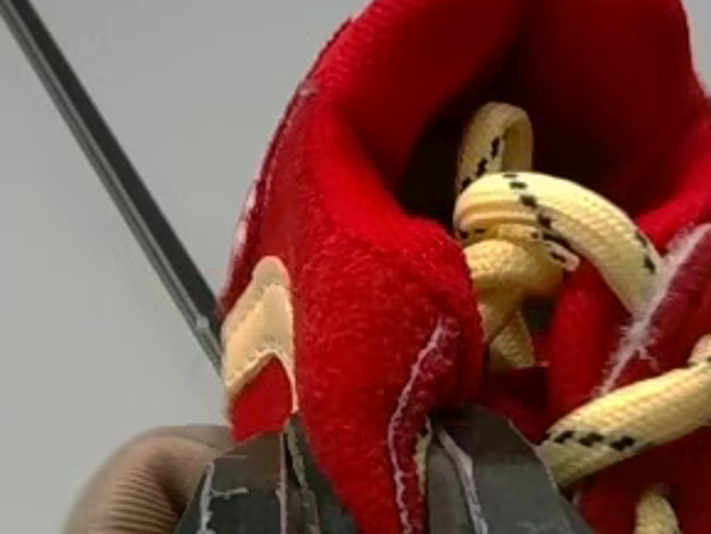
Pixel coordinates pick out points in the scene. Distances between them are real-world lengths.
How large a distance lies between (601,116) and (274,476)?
0.06 metres

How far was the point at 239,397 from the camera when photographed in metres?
0.11

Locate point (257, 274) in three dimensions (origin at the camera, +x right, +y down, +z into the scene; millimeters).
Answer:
(-11, 1, 106)

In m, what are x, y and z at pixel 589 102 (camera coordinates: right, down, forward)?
(0.025, -0.017, 0.109)

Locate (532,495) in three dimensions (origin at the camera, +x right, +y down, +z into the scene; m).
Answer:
(0.013, 0.017, 0.074)

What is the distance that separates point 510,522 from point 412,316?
2.0 centimetres

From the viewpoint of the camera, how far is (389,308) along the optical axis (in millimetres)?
82

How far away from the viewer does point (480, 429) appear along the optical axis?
8.2 centimetres

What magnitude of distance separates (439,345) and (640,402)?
0.02 metres

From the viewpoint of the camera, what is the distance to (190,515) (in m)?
0.07

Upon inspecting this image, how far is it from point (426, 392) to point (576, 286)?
0.02 m

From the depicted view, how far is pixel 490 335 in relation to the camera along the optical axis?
0.10 meters

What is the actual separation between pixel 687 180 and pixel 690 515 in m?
0.04

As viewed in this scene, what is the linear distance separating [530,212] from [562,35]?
0.02 m

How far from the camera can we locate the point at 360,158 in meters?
0.10

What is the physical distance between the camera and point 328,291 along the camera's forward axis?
8.5cm

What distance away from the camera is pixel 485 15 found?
102 millimetres

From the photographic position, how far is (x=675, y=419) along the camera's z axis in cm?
8.7
